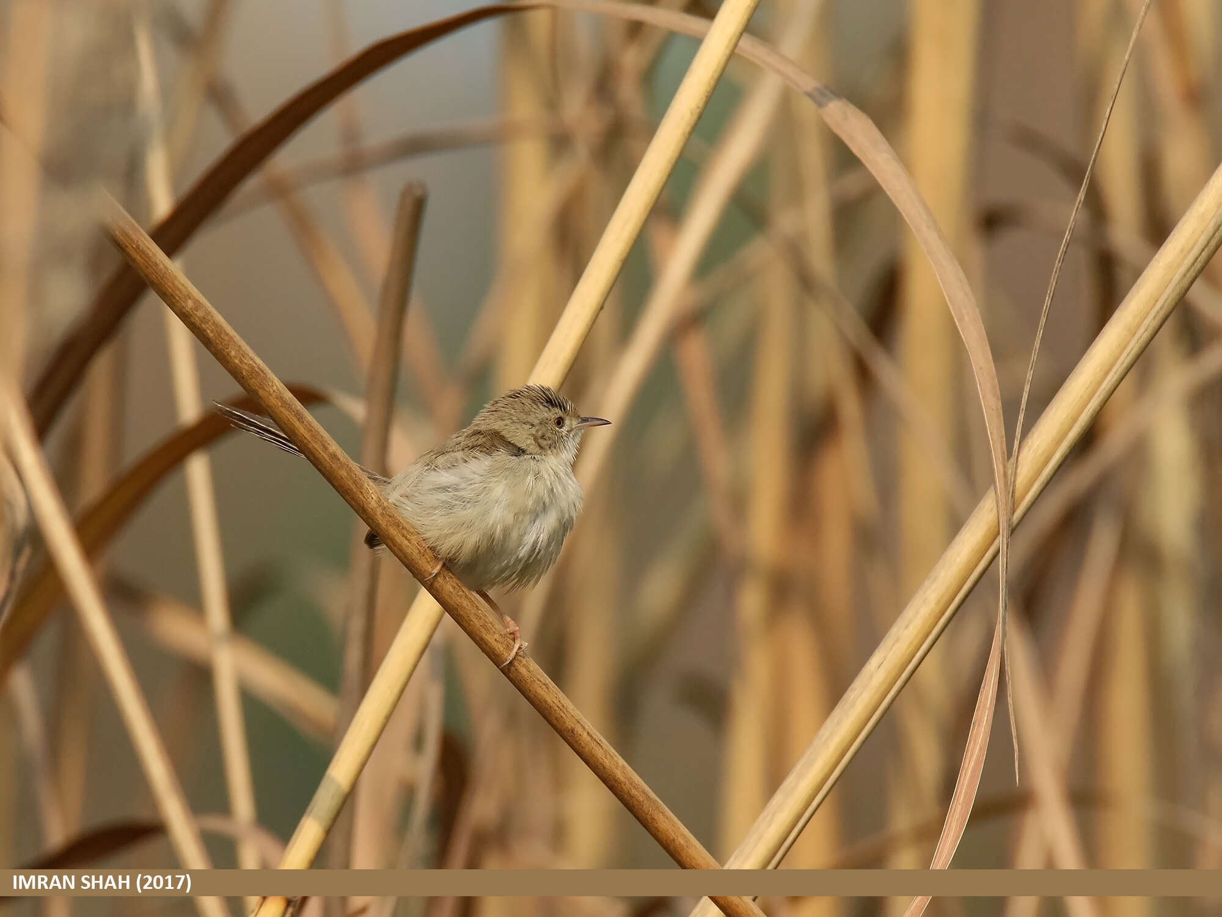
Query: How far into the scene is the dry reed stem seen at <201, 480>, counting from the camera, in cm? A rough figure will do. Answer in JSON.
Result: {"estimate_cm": 49}
